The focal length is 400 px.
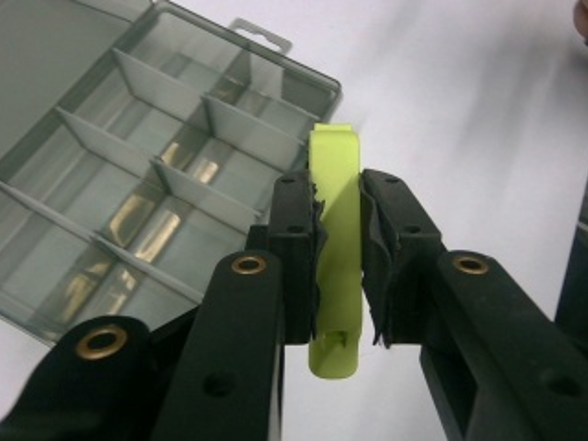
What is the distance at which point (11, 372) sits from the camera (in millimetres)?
208

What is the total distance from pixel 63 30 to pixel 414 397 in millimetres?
333

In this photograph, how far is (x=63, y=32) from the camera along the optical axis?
0.286 meters

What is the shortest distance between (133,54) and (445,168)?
0.718 ft

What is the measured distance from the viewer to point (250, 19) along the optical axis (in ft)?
1.014

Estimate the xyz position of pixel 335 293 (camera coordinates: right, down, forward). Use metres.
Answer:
(0.010, 0.017, 0.094)

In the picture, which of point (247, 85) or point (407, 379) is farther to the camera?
point (247, 85)

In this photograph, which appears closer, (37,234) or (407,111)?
(37,234)

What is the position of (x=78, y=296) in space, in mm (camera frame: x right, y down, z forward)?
(-105, 37, 198)

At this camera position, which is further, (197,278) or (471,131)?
(471,131)

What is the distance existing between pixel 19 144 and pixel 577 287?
0.408 m

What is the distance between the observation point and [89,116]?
25.6 cm

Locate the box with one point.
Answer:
(131, 184)

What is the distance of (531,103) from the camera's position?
29.8cm

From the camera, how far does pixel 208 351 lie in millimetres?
56

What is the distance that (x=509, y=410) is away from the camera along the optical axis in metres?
0.049

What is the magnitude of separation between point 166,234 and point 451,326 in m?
0.201

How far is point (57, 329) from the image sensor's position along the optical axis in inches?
7.47
